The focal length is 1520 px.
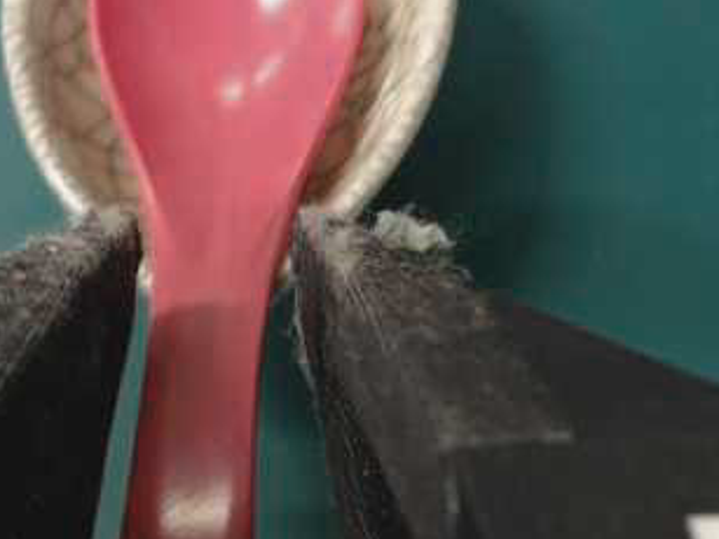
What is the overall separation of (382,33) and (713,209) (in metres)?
0.05

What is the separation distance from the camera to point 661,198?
22.2cm

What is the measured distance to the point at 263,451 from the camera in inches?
7.93

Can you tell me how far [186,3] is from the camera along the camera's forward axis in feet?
0.69

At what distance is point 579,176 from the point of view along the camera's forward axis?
8.80 inches

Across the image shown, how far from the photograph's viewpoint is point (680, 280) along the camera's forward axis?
21.4 centimetres

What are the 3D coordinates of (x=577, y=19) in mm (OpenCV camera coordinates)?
(34, -39, 240)

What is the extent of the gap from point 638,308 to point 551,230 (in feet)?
0.05

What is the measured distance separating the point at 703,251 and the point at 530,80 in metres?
0.04

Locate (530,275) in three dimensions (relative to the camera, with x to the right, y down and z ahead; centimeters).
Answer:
(2.4, 0.1, 21.4)

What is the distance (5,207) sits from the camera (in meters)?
0.22

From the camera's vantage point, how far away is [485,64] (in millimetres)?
235

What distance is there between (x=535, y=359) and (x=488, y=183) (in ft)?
0.37

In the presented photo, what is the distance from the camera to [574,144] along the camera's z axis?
0.744ft

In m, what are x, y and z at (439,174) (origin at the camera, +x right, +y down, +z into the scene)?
(0.012, -0.014, 0.224)

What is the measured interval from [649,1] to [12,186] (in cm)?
10.3

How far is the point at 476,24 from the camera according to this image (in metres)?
0.24
